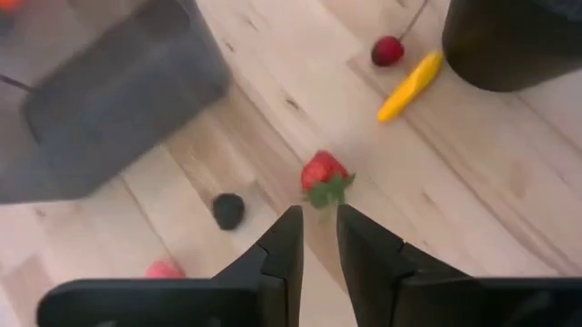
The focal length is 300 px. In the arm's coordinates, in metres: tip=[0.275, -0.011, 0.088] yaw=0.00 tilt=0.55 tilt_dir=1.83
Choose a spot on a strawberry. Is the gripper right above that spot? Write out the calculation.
Strawberry: at (324, 174)
Where the gripper would land: (329, 215)
Gap right in the picture ≈ -0.002 m
Gap up in the picture ≈ 0.026 m
Picture right, in the arm's axes = (cos(yaw), sin(yaw)) = (cos(0.00), sin(0.00)) = (1.000, 0.000)
Picture up, in the arm's axes = (-sin(yaw), cos(yaw)) = (0.000, 1.000)
Move = gap right × picture right + gap up × picture up = -0.002 × (1.000, 0.000) + 0.026 × (0.000, 1.000) = (-0.002, 0.026) m
New position = tip + move = (0.275, -0.011) + (-0.002, 0.026) = (0.273, 0.015) m
Distance to move = √((-0.002)² + 0.026²) = 0.026 m
Lined up (within 0.02 m)? 0.026 ≥ 0.02, so no
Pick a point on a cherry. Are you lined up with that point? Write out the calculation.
Cherry: at (387, 50)
Where the gripper would land: (329, 215)
Gap right in the picture ≈ 0.045 m
Gap up in the picture ≈ 0.119 m
Picture right, in the arm's axes = (cos(yaw), sin(yaw)) = (cos(0.00), sin(0.00)) = (1.000, 0.000)
Picture up, in the arm's axes = (-sin(yaw), cos(yaw)) = (0.000, 1.000)
Move = gap right × picture right + gap up × picture up = 0.045 × (1.000, 0.000) + 0.119 × (0.000, 1.000) = (0.045, 0.119) m
New position = tip + move = (0.275, -0.011) + (0.045, 0.119) = (0.320, 0.108) m
Distance to move = √(0.045² + 0.119²) = 0.127 m
Lined up (within 0.02 m)? 0.127 ≥ 0.02, so no
